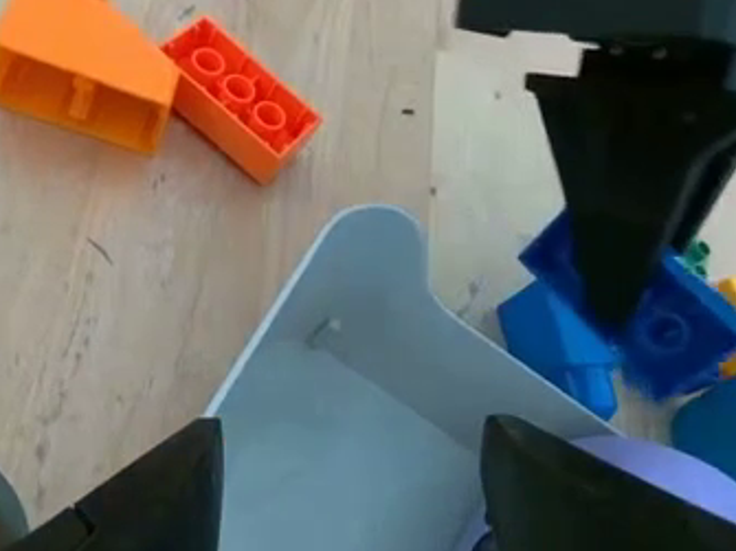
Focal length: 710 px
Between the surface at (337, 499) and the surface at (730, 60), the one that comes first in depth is the surface at (730, 60).
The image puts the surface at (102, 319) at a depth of 0.23 m.
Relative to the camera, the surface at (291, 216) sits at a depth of 0.29 m.
